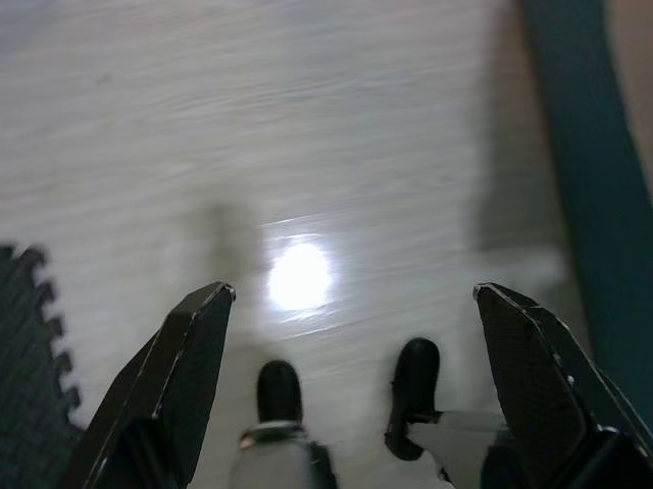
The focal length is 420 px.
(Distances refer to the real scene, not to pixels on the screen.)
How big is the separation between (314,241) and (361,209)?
0.090 m

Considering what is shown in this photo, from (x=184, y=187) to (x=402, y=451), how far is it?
0.510m

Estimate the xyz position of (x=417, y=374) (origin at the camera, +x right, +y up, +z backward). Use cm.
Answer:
(13.4, -19.8, -63.0)

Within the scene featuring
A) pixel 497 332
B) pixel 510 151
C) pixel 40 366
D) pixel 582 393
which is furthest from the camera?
pixel 510 151

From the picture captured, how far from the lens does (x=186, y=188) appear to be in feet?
2.037

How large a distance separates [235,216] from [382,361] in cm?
32.3

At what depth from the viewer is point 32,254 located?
1.965ft

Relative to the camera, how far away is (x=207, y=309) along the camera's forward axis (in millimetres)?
91

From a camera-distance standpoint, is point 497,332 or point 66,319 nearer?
point 497,332

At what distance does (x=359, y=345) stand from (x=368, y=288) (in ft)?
0.300

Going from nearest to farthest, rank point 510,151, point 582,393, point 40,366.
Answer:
point 582,393
point 40,366
point 510,151

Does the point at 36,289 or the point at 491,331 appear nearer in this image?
the point at 491,331

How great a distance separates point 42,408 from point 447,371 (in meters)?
0.612

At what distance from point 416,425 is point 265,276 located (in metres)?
0.301

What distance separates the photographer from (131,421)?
0.065 metres

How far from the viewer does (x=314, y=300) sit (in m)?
0.652

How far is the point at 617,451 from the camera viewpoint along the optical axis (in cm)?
6.4

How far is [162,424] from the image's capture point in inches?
2.65

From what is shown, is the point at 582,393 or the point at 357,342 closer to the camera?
the point at 582,393

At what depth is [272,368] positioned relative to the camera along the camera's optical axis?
2.069ft

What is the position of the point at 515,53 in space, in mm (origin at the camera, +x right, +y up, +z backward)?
(362, 370, -805)

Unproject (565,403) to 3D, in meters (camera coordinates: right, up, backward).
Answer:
(0.040, -0.027, -0.071)

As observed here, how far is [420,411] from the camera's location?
59.0 cm
